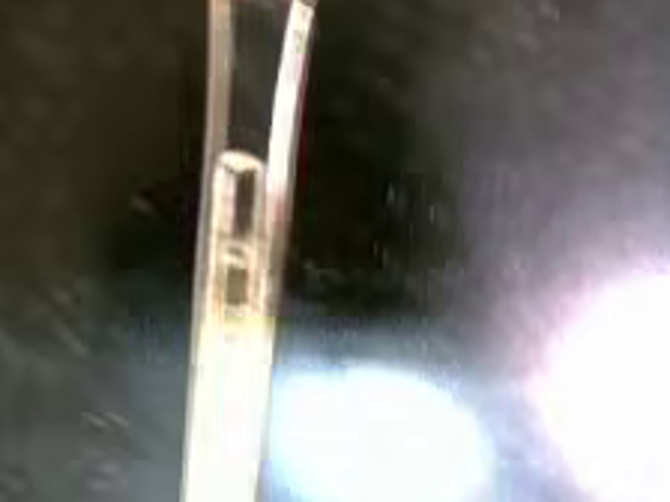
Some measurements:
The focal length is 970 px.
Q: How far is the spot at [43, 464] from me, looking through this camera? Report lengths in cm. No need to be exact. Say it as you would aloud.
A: sixteen centimetres
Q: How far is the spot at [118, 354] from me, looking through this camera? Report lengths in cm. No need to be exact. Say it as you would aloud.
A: sixteen centimetres
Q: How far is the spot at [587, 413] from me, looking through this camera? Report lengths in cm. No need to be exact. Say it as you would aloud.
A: sixteen centimetres
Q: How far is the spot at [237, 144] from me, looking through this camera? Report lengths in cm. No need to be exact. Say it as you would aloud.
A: fifteen centimetres
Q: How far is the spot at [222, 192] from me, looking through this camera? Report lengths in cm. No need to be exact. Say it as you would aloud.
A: fifteen centimetres
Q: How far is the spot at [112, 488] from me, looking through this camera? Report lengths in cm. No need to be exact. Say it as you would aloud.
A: seventeen centimetres
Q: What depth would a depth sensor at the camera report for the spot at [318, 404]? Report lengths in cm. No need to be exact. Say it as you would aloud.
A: sixteen centimetres
